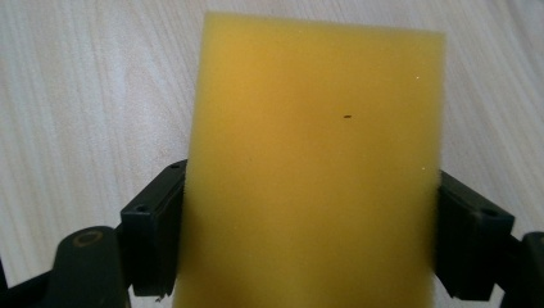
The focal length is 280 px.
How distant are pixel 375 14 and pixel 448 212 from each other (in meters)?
0.088

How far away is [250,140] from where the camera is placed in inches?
2.55

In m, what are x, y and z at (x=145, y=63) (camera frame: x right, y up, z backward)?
(-0.052, 0.037, -0.114)

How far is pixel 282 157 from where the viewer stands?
6.4 centimetres

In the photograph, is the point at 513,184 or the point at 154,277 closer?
the point at 154,277

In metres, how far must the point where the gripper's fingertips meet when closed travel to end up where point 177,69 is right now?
0.062

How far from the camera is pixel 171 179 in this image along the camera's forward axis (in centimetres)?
7.5

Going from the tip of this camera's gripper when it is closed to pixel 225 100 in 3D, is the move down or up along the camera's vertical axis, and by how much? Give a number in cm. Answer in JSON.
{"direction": "up", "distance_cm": 1.9}

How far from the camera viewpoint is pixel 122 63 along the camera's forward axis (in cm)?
11.3

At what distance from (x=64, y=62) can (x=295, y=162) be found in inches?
4.33

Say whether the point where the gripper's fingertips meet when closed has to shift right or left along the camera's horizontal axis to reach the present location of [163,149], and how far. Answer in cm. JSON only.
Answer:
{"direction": "left", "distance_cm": 5.2}

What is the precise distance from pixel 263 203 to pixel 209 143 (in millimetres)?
19

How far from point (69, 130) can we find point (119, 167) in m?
0.026

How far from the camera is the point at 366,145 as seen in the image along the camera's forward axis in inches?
2.55

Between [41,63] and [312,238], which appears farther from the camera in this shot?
[41,63]

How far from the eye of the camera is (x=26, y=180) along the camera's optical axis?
10.9 cm

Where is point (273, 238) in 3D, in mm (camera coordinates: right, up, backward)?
(1, -19, -63)

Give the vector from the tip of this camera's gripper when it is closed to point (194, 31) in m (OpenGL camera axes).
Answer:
(-0.041, 0.057, -0.003)

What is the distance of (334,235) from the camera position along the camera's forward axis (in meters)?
0.064

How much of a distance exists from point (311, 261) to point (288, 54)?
4.9 cm

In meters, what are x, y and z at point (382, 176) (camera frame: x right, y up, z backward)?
(0.026, -0.005, -0.065)

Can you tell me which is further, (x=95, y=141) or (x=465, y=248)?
(x=95, y=141)

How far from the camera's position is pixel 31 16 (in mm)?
114

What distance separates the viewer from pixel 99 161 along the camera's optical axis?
11.0 cm

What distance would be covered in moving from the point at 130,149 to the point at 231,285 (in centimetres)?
7.4
